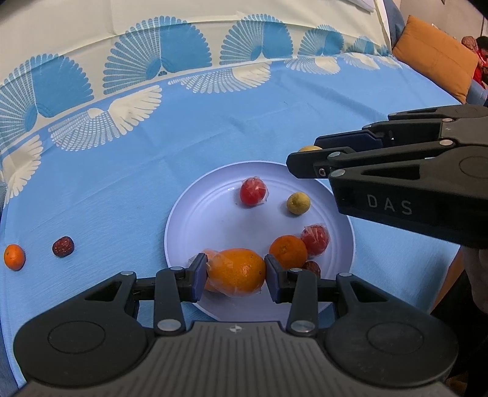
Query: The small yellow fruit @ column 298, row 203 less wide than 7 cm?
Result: yes
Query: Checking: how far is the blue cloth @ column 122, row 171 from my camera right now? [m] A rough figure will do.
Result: 0.32
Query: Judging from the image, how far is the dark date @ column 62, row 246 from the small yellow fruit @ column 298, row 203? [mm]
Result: 296
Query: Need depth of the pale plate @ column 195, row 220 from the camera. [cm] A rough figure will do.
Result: 26
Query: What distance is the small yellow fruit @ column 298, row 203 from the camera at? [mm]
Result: 255
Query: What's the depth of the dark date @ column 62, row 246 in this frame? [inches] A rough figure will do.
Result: 9
